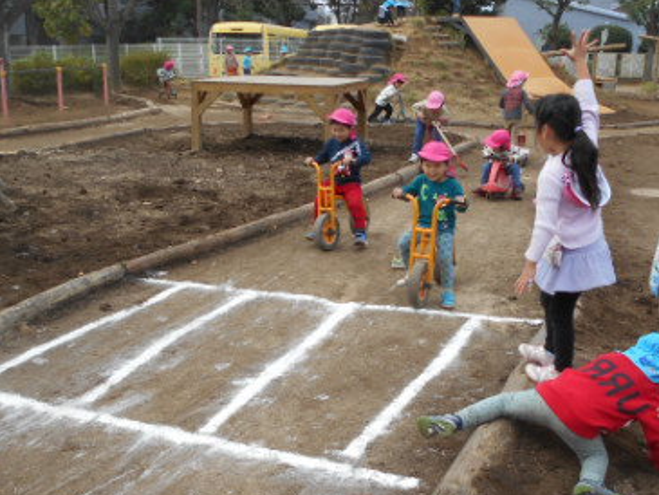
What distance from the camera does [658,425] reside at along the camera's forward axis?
345cm

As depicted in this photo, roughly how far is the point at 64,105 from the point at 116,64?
580 cm

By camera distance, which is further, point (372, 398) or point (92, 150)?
point (92, 150)

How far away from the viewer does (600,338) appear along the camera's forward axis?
5.17 metres

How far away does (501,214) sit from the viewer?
962 cm

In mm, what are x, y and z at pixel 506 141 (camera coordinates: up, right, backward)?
(1419, 2388, -10286)

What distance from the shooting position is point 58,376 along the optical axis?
501 centimetres

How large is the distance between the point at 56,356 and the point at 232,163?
7.79 m

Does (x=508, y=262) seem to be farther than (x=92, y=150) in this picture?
No

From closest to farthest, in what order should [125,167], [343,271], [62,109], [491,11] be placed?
1. [343,271]
2. [125,167]
3. [62,109]
4. [491,11]

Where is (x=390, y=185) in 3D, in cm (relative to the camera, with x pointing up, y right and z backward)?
(89, 89, -1100)

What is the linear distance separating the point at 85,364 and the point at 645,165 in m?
11.5

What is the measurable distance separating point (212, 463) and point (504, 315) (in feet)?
9.50

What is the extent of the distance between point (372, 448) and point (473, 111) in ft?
60.0

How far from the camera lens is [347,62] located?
2401 centimetres

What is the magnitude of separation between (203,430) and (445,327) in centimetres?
217

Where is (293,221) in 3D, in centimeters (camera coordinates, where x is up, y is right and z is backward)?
(30, -41, -890)

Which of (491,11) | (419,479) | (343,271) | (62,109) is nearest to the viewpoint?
(419,479)

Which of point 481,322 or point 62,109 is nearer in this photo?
point 481,322

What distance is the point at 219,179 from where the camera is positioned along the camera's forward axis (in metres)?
11.4

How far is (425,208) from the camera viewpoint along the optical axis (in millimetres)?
6183

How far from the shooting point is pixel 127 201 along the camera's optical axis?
9806mm

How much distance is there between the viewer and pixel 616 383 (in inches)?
138
